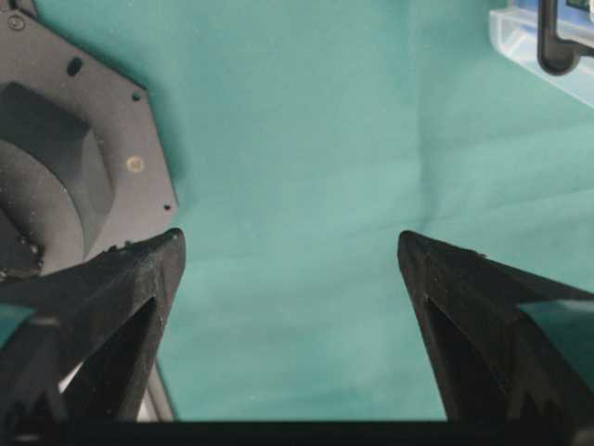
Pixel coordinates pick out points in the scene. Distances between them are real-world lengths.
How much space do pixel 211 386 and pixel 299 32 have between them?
0.311m

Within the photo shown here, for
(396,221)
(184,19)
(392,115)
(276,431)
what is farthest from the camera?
(396,221)

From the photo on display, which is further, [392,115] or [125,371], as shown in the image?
[392,115]

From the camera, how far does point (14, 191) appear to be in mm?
326

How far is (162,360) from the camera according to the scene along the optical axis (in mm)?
503

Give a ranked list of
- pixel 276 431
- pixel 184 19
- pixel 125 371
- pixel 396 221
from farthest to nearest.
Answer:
1. pixel 396 221
2. pixel 184 19
3. pixel 125 371
4. pixel 276 431

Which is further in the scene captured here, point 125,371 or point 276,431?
point 125,371

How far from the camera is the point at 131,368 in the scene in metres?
0.132

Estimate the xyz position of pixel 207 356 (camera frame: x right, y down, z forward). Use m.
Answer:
(-0.068, 0.118, 0.506)

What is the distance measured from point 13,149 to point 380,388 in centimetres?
37.4

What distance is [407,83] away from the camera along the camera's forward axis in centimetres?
41.4

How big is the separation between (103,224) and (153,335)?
299 mm

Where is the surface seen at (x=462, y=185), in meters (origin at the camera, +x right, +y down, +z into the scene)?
(0.135, -0.026, 0.456)

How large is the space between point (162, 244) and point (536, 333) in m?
0.089

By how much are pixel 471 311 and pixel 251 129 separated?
32.1 cm

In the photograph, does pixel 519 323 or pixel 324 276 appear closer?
pixel 519 323

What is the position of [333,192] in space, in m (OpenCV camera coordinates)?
(0.035, -0.020, 0.447)

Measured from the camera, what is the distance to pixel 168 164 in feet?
1.376

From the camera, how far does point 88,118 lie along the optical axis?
38.8 cm

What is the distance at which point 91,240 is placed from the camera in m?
0.410

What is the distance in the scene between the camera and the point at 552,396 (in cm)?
8.8

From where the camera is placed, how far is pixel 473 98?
0.425 meters

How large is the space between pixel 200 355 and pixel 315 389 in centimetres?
11.2
